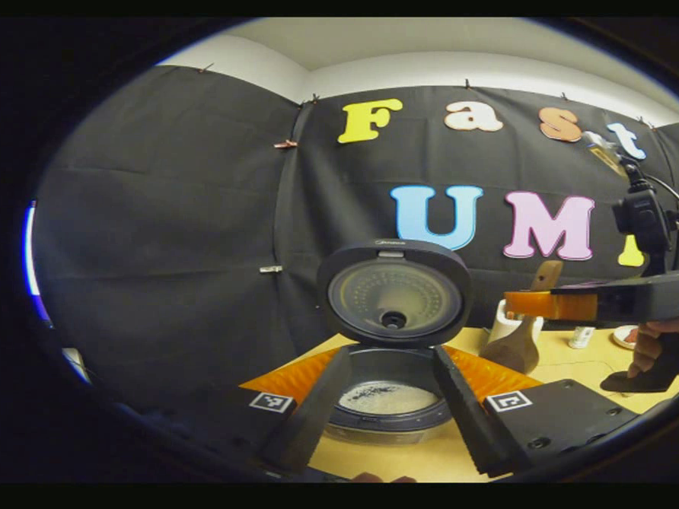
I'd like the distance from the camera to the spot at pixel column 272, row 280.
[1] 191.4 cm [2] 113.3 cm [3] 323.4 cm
2
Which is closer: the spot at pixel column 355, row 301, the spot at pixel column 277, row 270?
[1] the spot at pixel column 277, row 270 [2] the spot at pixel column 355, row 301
2
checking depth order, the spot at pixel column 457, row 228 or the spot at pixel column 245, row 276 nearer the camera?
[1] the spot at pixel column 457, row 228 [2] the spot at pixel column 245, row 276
1
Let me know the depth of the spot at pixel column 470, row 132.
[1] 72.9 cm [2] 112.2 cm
1
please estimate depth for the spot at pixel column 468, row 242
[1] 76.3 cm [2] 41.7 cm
1
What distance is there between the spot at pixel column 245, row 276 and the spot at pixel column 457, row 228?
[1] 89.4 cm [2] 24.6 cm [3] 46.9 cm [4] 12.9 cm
1
